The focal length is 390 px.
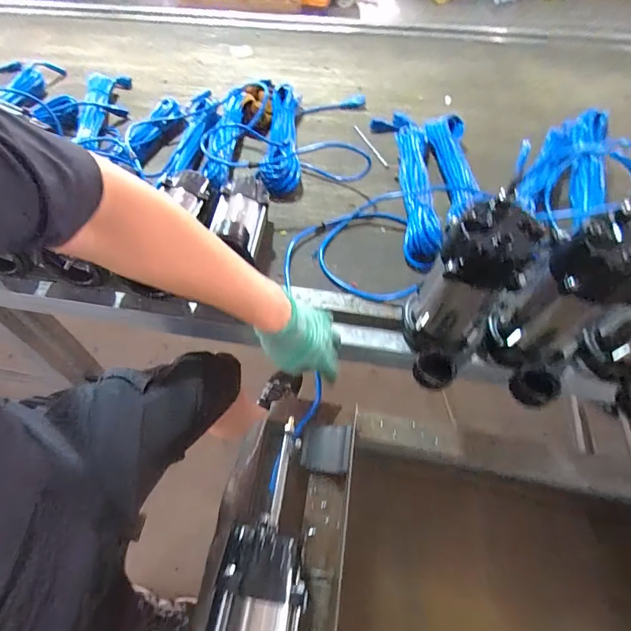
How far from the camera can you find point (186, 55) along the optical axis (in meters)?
1.188

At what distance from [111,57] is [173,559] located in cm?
155.2

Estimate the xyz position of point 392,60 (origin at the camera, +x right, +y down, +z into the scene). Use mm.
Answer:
(225, -759, 1179)

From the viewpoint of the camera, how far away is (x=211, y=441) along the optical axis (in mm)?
1189

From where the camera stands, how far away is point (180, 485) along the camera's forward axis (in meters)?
1.157

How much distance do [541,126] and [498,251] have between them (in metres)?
0.890

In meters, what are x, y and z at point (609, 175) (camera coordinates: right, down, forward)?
(0.568, -0.273, 0.823)

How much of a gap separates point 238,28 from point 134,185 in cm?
129.0

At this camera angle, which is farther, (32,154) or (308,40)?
(308,40)

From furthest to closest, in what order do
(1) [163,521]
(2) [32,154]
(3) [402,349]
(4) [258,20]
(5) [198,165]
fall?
(4) [258,20], (1) [163,521], (5) [198,165], (3) [402,349], (2) [32,154]

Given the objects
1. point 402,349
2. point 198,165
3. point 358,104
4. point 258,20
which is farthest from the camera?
point 258,20

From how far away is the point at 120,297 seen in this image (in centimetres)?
65.2

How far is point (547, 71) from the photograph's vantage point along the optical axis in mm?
1159

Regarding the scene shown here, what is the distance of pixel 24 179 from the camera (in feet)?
0.806

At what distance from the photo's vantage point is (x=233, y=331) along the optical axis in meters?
0.653

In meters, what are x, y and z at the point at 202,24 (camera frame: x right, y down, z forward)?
(-0.388, -0.993, 1.279)

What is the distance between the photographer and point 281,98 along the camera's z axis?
956mm

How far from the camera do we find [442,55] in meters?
1.176

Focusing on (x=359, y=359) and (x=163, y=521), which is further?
(x=163, y=521)

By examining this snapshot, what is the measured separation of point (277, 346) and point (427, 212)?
1.337 feet

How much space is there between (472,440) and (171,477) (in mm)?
924

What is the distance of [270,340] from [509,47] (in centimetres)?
127.9

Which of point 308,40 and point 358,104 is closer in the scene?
point 358,104
